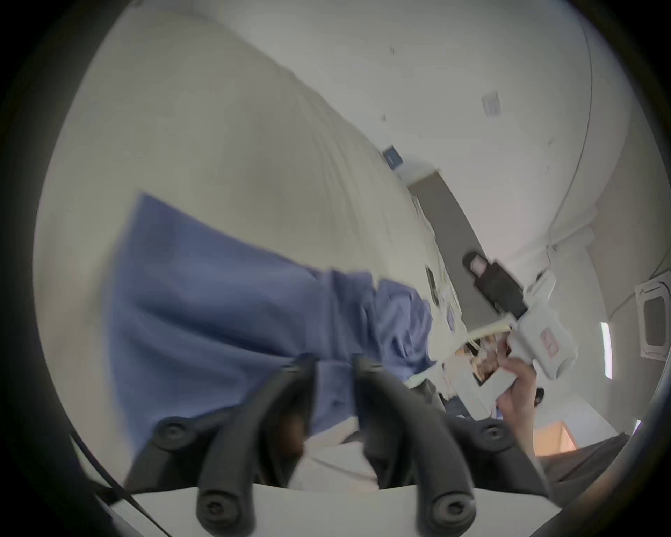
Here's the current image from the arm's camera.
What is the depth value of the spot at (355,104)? Along the camera's viewing axis, the spot at (355,104) is 86.0 centimetres out.
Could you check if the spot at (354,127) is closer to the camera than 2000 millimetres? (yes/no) yes
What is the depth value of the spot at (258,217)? Looking through the camera, the spot at (258,217) is about 18.7 centimetres away.
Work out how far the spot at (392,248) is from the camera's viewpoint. The spot at (392,248) lies at roughly 50.0 centimetres from the camera.
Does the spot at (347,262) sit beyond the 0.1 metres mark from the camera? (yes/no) yes
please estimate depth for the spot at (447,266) In this image, the depth of the spot at (447,266) is roughly 109.0 centimetres.
